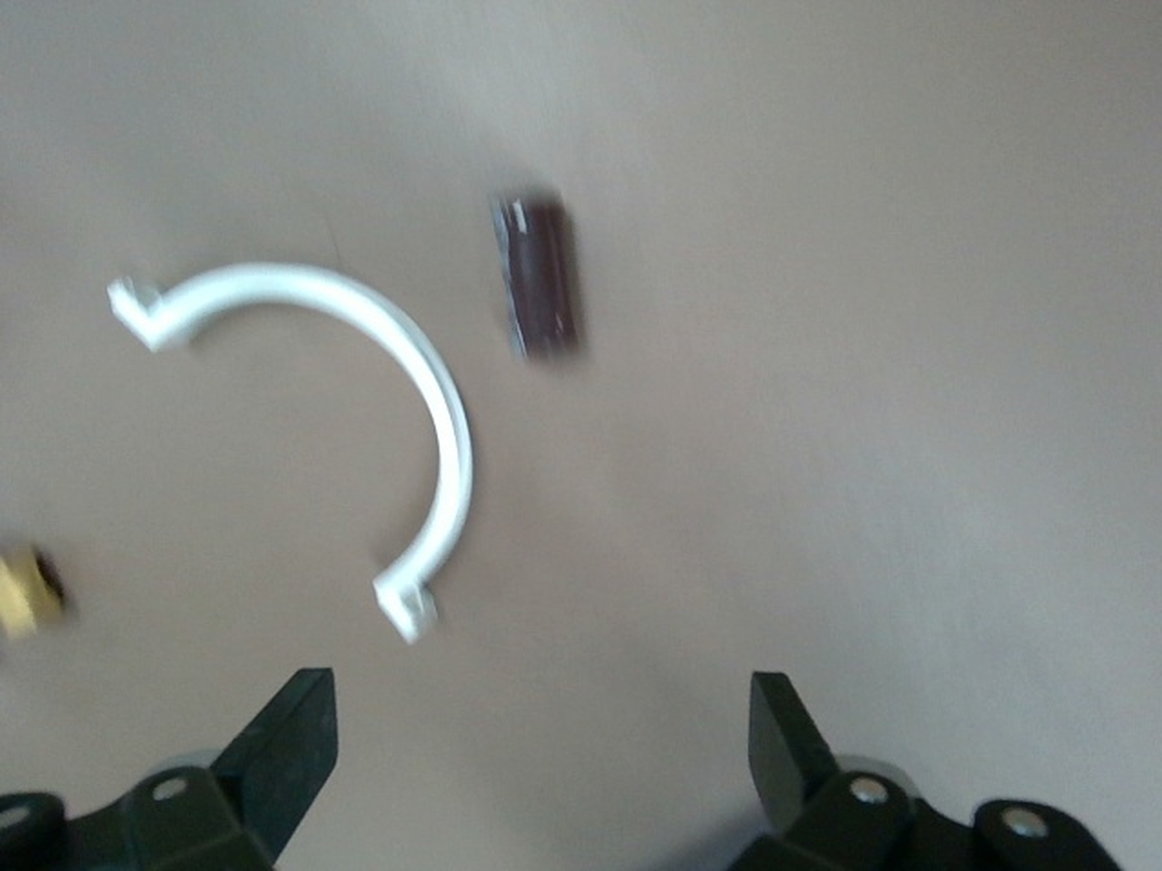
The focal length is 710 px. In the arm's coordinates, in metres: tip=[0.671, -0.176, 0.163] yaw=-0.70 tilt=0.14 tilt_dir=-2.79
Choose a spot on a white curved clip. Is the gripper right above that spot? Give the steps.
White curved clip: at (164, 318)
Spot straight below the gripper: (589, 500)
Error right in the picture: about -0.181 m
Error up in the picture: about 0.089 m
Picture right, in the arm's axes = (cos(yaw), sin(yaw)) = (cos(-0.70), sin(-0.70)) = (0.765, -0.644)
Picture up, in the arm's axes = (-sin(yaw), cos(yaw)) = (0.644, 0.765)
Move = error right * picture right + error up * picture up = -0.181 * (0.765, -0.644) + 0.089 * (0.644, 0.765) = (-0.081, 0.185) m
Target = tip + move = (0.671, -0.176) + (-0.081, 0.185) = (0.590, 0.009) m
Length of the move = sqrt((-0.081)^2 + 0.185^2) = 0.202 m
Lined up (within 0.02 m)? 0.202 >= 0.02, so no
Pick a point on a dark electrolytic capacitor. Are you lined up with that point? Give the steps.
Dark electrolytic capacitor: at (531, 222)
Spot straight below the gripper: (589, 500)
Error right in the picture: about -0.019 m
Error up in the picture: about 0.123 m
Picture right, in the arm's axes = (cos(yaw), sin(yaw)) = (cos(-0.70), sin(-0.70)) = (0.765, -0.644)
Picture up, in the arm's axes = (-sin(yaw), cos(yaw)) = (0.644, 0.765)
Move = error right * picture right + error up * picture up = -0.019 * (0.765, -0.644) + 0.123 * (0.644, 0.765) = (0.065, 0.106) m
Target = tip + move = (0.671, -0.176) + (0.065, 0.106) = (0.736, -0.070) m
Length of the move = sqrt(0.065^2 + 0.106^2) = 0.124 m
Lined up (within 0.02 m)? 0.124 >= 0.02, so no
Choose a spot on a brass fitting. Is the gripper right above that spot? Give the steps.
Brass fitting: at (29, 585)
Spot straight below the gripper: (589, 500)
Error right in the picture: about -0.282 m
Error up in the picture: about -0.042 m
Picture right, in the arm's axes = (cos(yaw), sin(yaw)) = (cos(-0.70), sin(-0.70)) = (0.765, -0.644)
Picture up, in the arm's axes = (-sin(yaw), cos(yaw)) = (0.644, 0.765)
Move = error right * picture right + error up * picture up = -0.282 * (0.765, -0.644) + (-0.042) * (0.644, 0.765) = (-0.243, 0.149) m
Target = tip + move = (0.671, -0.176) + (-0.243, 0.149) = (0.428, -0.027) m
Length of the move = sqrt((-0.243)^2 + 0.149^2) = 0.285 m
Lined up (within 0.02 m)? 0.285 >= 0.02, so no
